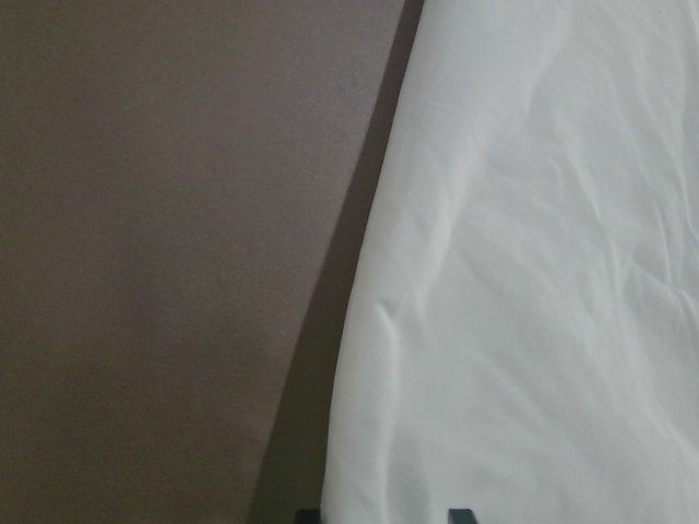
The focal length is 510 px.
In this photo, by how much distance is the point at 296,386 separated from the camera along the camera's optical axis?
0.161m

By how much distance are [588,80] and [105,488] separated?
270 millimetres

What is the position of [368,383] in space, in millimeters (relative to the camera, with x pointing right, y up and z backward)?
(6, -39, -168)

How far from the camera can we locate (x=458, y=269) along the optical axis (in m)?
0.196

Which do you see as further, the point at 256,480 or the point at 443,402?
the point at 443,402

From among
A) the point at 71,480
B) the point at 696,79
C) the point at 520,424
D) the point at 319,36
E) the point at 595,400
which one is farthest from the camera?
the point at 696,79

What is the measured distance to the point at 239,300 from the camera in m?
0.154

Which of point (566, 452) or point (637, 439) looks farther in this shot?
point (637, 439)

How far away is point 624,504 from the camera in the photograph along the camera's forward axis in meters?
0.235

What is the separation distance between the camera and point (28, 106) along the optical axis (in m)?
0.131

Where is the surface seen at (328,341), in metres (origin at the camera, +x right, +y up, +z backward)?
(-0.007, -0.025, -0.168)

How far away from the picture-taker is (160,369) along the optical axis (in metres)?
0.140

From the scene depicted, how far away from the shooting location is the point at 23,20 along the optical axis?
0.435 ft

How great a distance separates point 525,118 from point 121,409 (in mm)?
197

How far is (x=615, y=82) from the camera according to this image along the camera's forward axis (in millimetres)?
271

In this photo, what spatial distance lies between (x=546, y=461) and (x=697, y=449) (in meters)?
0.126

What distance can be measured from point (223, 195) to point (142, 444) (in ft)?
0.243

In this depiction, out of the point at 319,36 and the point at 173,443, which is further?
the point at 319,36

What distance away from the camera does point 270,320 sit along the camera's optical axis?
0.520 ft

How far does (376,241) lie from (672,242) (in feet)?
0.661

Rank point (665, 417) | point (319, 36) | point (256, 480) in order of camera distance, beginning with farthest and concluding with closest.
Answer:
point (665, 417)
point (319, 36)
point (256, 480)

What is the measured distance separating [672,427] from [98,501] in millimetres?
270

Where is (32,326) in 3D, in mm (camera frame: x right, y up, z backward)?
(-79, -15, -126)
